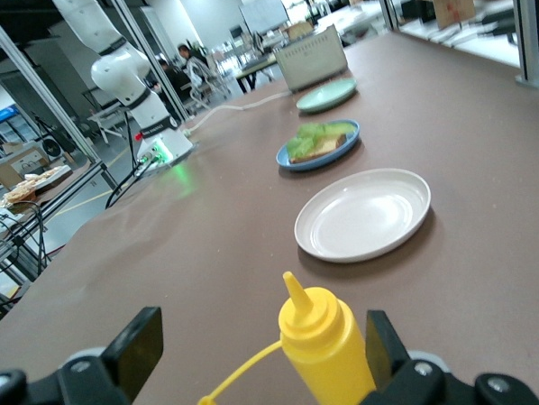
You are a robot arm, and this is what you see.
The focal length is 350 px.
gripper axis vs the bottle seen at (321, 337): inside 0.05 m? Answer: Yes.
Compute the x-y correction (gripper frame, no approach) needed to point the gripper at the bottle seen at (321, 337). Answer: Right: 0.028 m / down: 0.025 m.
